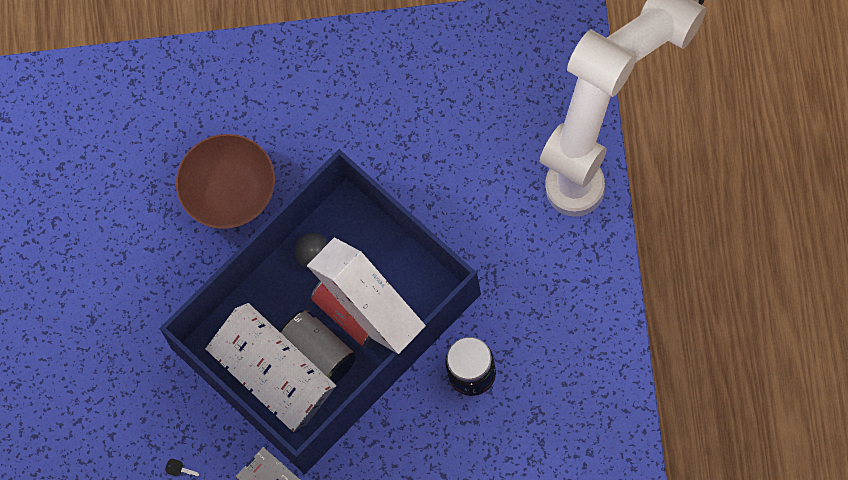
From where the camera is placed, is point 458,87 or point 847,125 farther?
point 847,125

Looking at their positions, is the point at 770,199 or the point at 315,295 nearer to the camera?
the point at 315,295

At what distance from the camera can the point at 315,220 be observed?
15.836 ft

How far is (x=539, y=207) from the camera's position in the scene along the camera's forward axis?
4810mm

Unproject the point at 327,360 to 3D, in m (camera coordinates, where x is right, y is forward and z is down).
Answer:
(-0.150, 4.679, 0.187)

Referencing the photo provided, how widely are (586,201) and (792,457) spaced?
944 mm

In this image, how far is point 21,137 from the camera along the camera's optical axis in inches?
193.22

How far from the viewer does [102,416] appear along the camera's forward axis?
4.757 m

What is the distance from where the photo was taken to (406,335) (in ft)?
15.146

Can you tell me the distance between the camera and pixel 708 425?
217.11 inches

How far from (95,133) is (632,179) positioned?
47.38 inches

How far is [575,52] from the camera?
4460 millimetres

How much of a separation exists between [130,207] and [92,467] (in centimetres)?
43.1

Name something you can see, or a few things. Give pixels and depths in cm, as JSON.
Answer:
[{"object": "ball", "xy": [309, 247], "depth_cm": 475.3}, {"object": "can", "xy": [319, 345], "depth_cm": 468.7}]

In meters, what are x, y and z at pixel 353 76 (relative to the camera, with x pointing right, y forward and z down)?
(-0.115, 4.899, -0.266)

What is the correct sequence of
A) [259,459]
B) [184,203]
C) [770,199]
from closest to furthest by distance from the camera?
[259,459] < [184,203] < [770,199]

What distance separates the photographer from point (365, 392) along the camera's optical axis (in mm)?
4643

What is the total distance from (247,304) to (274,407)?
0.550 ft
